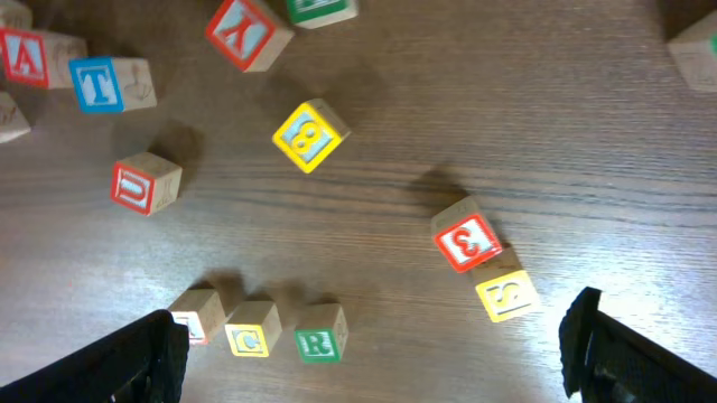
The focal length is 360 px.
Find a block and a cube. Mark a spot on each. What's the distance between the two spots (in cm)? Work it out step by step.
Block: at (248, 33), depth ≈ 19.3 cm
Cube: at (315, 130), depth ≈ 20.5 cm
Gap across the image ≈ 6.1 cm
Depth gap = 20.5 - 19.3 = 1.2 cm
Straight-line distance = √(gap across the image² + depth gap²) = √(6.1² + 1.2²) = 6.2 cm
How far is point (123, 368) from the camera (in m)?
0.07
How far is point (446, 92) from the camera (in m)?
0.21
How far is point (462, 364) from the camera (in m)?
0.28
